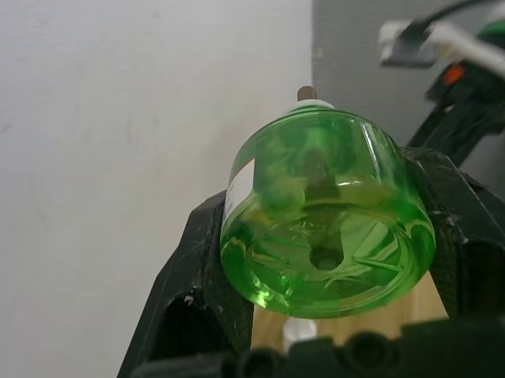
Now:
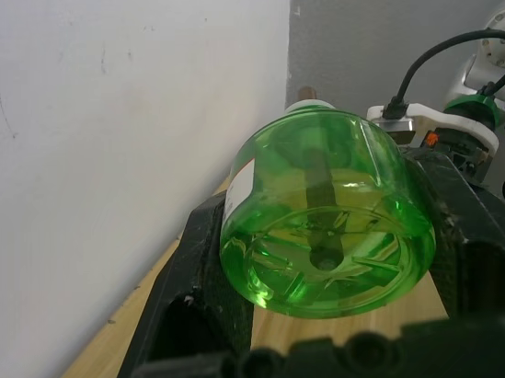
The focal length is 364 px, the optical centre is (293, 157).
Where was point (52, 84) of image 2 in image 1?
[65, 158]
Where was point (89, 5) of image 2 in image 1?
[100, 79]
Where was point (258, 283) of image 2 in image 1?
on the gripper
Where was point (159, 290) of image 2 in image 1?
on the gripper
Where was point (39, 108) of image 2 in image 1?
[52, 184]
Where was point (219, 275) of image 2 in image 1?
on the gripper
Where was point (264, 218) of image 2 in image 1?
moved
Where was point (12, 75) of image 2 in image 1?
[26, 156]
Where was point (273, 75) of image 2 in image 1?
hidden
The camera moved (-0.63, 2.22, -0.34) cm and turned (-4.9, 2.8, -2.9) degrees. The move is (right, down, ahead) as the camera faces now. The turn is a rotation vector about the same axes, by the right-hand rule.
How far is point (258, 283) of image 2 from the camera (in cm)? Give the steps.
In image 1: it moves with the camera, so can't triangulate
Depth by eye: about 7.6 cm
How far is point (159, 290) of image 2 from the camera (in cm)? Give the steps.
In image 1: it moves with the camera, so can't triangulate
Depth by eye: about 6.4 cm
